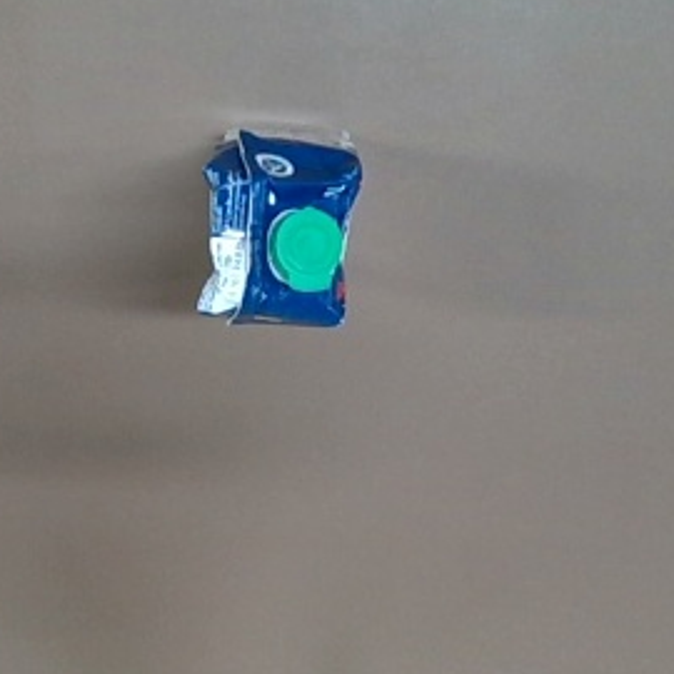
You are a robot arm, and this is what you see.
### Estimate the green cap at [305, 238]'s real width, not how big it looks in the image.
3.2 cm, roughly.

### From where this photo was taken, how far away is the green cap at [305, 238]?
About 40.7 cm from the camera.

